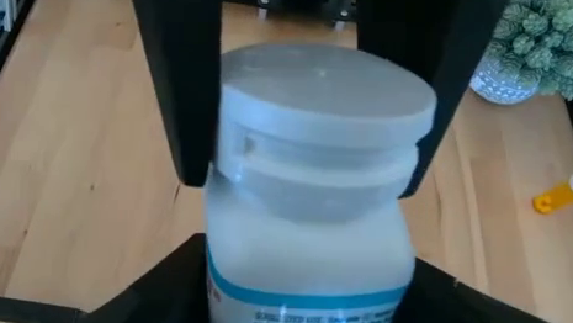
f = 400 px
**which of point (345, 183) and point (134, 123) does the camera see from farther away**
point (134, 123)

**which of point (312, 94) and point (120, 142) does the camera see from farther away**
point (120, 142)

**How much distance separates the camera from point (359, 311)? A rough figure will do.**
7 cm

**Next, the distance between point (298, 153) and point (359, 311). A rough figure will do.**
3 cm

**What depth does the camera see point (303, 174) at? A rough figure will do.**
6 cm

